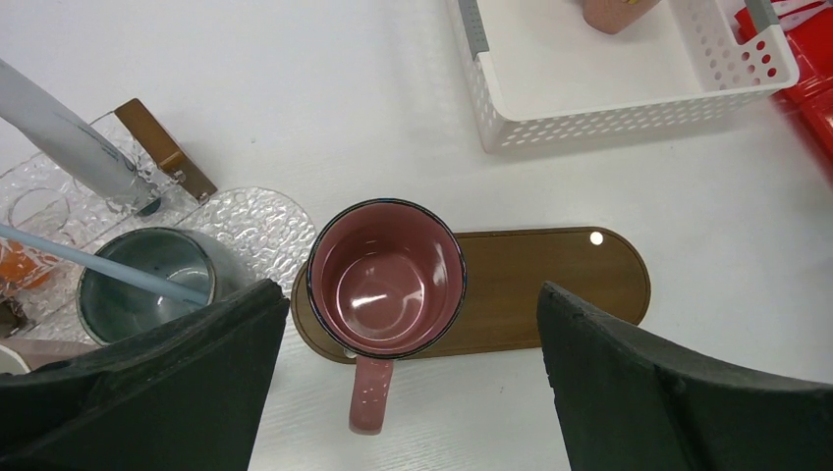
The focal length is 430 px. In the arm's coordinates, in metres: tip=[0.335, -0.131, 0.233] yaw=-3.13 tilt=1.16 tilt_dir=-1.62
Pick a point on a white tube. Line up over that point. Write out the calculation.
White tube: pixel (59, 132)
Where the gripper would land: (385, 326)
Error right in the image ≈ -0.186 m
Error up in the image ≈ 0.094 m
Image right, in the arm's axes = (cos(yaw), sin(yaw)) = (cos(-3.13), sin(-3.13)) = (-1.000, -0.012)
Image up, in the arm's axes = (-sin(yaw), cos(yaw)) = (0.012, -1.000)
Move = error right × image right + error up × image up = -0.186 × (-1.000, -0.012) + 0.094 × (0.012, -1.000) = (0.187, -0.092) m
New position = tip + move = (0.335, -0.131) + (0.187, -0.092) = (0.522, -0.223) m
Distance to move = √(0.187² + (-0.092)²) = 0.208 m
Lined up to begin with (within 0.02 m)? 0.208 ≥ 0.02, so no
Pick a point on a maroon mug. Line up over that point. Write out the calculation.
Maroon mug: pixel (386, 272)
Where the gripper would land: (385, 326)
Error right in the image ≈ -0.001 m
Error up in the image ≈ 0.043 m
Image right, in the arm's axes = (cos(yaw), sin(yaw)) = (cos(-3.13), sin(-3.13)) = (-1.000, -0.012)
Image up, in the arm's axes = (-sin(yaw), cos(yaw)) = (0.012, -1.000)
Move = error right × image right + error up × image up = -0.001 × (-1.000, -0.012) + 0.043 × (0.012, -1.000) = (0.002, -0.043) m
New position = tip + move = (0.335, -0.131) + (0.002, -0.043) = (0.337, -0.174) m
Distance to move = √(0.002² + (-0.043)²) = 0.043 m
Lined up to begin with (within 0.02 m)? 0.043 ≥ 0.02, so no
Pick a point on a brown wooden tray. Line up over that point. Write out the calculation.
Brown wooden tray: pixel (516, 259)
Where the gripper would land: (385, 326)
Error right in the image ≈ 0.110 m
Error up in the image ≈ 0.058 m
Image right, in the arm's axes = (cos(yaw), sin(yaw)) = (cos(-3.13), sin(-3.13)) = (-1.000, -0.012)
Image up, in the arm's axes = (-sin(yaw), cos(yaw)) = (0.012, -1.000)
Move = error right × image right + error up × image up = 0.110 × (-1.000, -0.012) + 0.058 × (0.012, -1.000) = (-0.109, -0.059) m
New position = tip + move = (0.335, -0.131) + (-0.109, -0.059) = (0.226, -0.190) m
Distance to move = √((-0.109)² + (-0.059)²) = 0.124 m
Lined up to begin with (within 0.02 m)? 0.124 ≥ 0.02, so no
